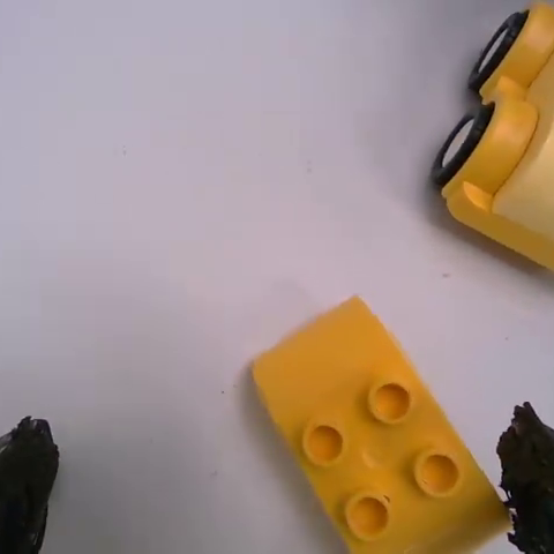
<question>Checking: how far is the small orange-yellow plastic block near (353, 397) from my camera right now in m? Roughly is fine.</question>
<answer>Roughly 0.10 metres.</answer>
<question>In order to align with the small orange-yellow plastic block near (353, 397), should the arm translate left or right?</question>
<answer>My answer: right.</answer>
